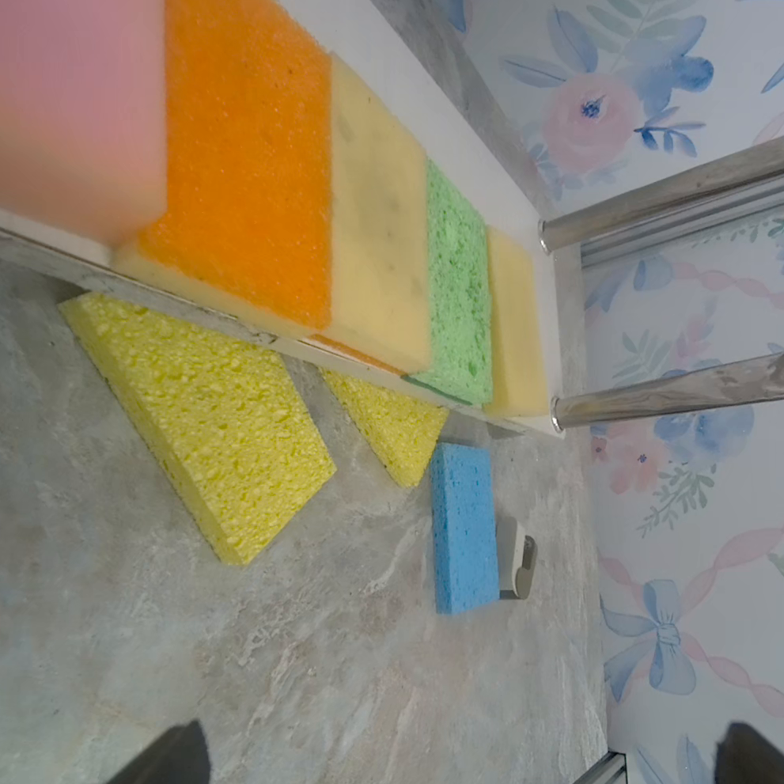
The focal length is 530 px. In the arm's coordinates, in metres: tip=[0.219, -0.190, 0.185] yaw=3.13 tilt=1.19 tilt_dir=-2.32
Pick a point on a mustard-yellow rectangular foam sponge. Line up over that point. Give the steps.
Mustard-yellow rectangular foam sponge: pixel (522, 398)
Where the gripper would land: (23, 684)
Offset right in the image ≈ 0.220 m
Offset up in the image ≈ 0.153 m
Image right, in the arm's axes = (cos(yaw), sin(yaw)) = (cos(3.13), sin(3.13)) = (-1.000, 0.012)
Image up, in the arm's axes = (-sin(yaw), cos(yaw)) = (-0.012, -1.000)
Move = offset right · image right + offset up · image up = 0.220 · (-1.000, 0.012) + 0.153 · (-0.012, -1.000) = (-0.222, -0.150) m
New position = tip + move = (0.219, -0.190) + (-0.222, -0.150) = (-0.003, -0.340) m
Length of the move = √((-0.222)² + (-0.150)²) = 0.268 m
Lined up before the move (within 0.02 m)? 0.268 ≥ 0.02, so no
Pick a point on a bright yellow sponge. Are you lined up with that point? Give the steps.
Bright yellow sponge: pixel (401, 424)
Where the gripper would land: (23, 684)
Offset right in the image ≈ 0.178 m
Offset up in the image ≈ 0.135 m
Image right, in the arm's axes = (cos(yaw), sin(yaw)) = (cos(3.13), sin(3.13)) = (-1.000, 0.012)
Image up, in the arm's axes = (-sin(yaw), cos(yaw)) = (-0.012, -1.000)
Move = offset right · image right + offset up · image up = 0.178 · (-1.000, 0.012) + 0.135 · (-0.012, -1.000) = (-0.180, -0.133) m
New position = tip + move = (0.219, -0.190) + (-0.180, -0.133) = (0.039, -0.323) m
Length of the move = √((-0.180)² + (-0.133)²) = 0.224 m
Lined up (within 0.02 m)? 0.224 ≥ 0.02, so no
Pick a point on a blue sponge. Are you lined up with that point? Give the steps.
Blue sponge: pixel (459, 463)
Where the gripper would land: (23, 684)
Offset right in the image ≈ 0.260 m
Offset up in the image ≈ 0.128 m
Image right, in the arm's axes = (cos(yaw), sin(yaw)) = (cos(3.13), sin(3.13)) = (-1.000, 0.012)
Image up, in the arm's axes = (-sin(yaw), cos(yaw)) = (-0.012, -1.000)
Move = offset right · image right + offset up · image up = 0.260 · (-1.000, 0.012) + 0.128 · (-0.012, -1.000) = (-0.262, -0.125) m
New position = tip + move = (0.219, -0.190) + (-0.262, -0.125) = (-0.043, -0.315) m
Length of the move = √((-0.262)² + (-0.125)²) = 0.290 m
Lined up (within 0.02 m)? 0.290 ≥ 0.02, so no
